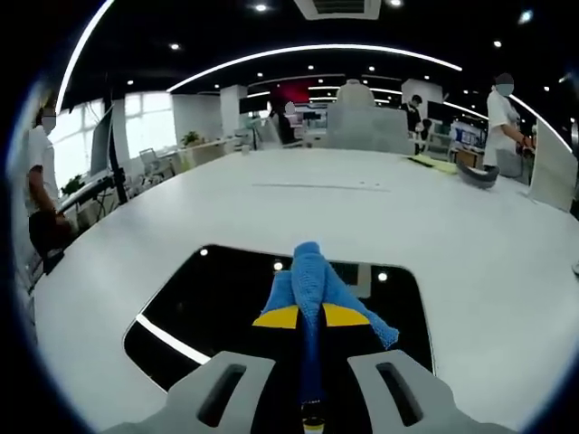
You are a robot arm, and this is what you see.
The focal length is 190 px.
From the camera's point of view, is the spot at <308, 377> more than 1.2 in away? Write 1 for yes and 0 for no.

1

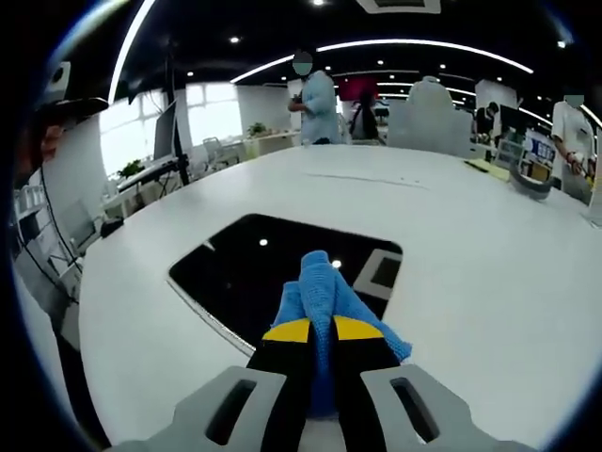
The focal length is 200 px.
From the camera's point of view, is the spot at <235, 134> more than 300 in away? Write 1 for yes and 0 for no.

0

